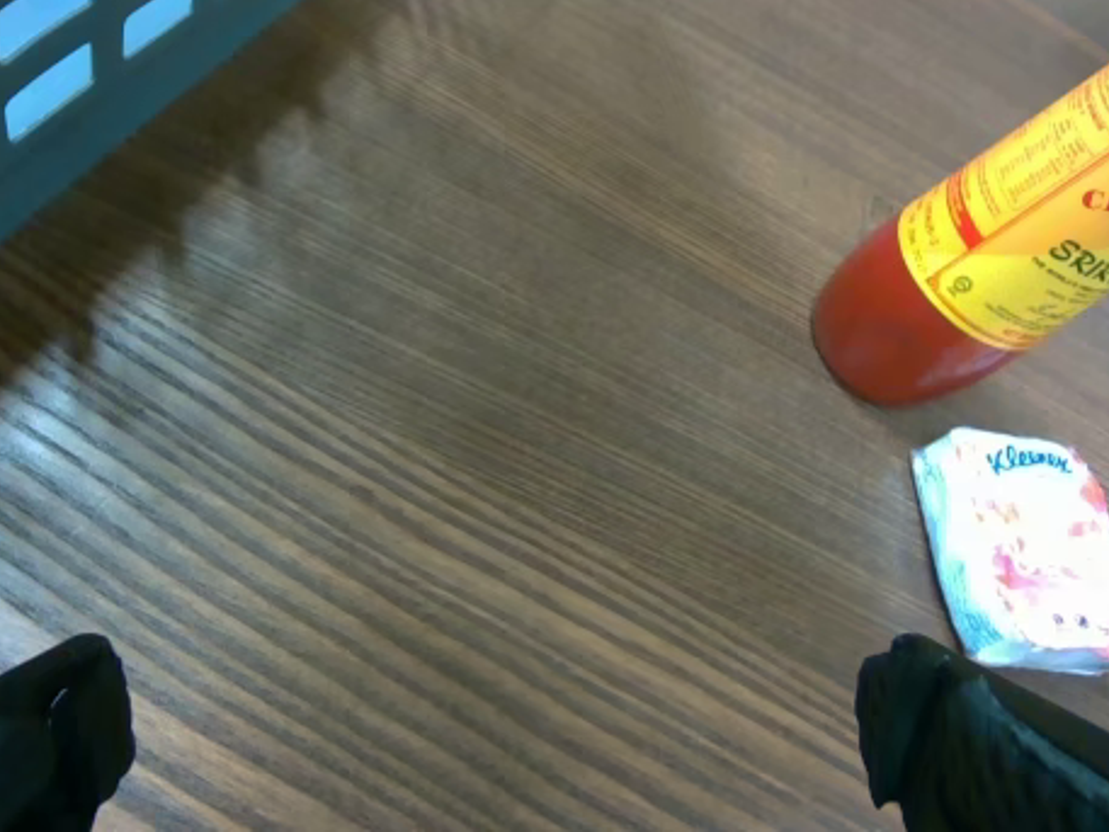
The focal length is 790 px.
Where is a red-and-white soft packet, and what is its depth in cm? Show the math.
Location: (1047, 605)
Opposite edges: (989, 433), (1068, 670)
Size in pixels = sqrt((1068 - 989)^2 + (670 - 433)^2) = 250 px
True size: about 7.5 cm
Depth = focal length * true size / size in pixels = 790 * 7.5 / 250 = 23.7 cm
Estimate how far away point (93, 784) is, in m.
0.088
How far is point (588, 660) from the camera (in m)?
0.205
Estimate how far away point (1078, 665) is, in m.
0.240
